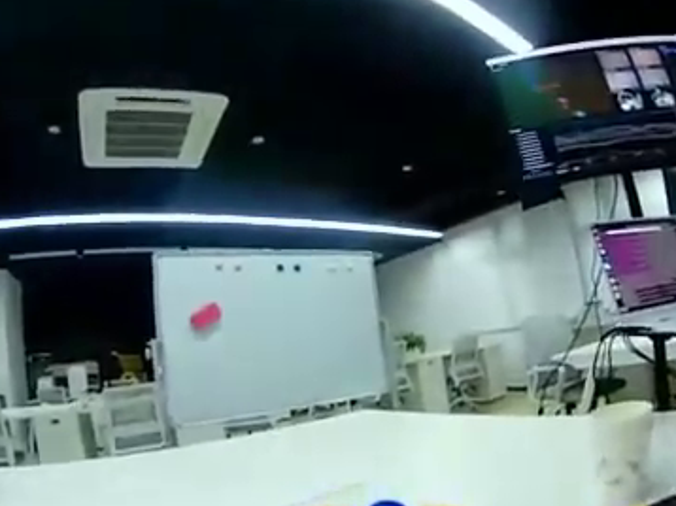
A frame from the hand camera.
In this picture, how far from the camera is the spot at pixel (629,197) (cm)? 79.3 centimetres
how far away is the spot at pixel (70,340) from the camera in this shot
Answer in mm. 4747 millimetres
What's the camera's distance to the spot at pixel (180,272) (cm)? 131.1 centimetres
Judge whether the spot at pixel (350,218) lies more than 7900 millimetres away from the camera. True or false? false
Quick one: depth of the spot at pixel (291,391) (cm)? 136.6 centimetres
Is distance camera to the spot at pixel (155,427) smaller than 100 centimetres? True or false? false
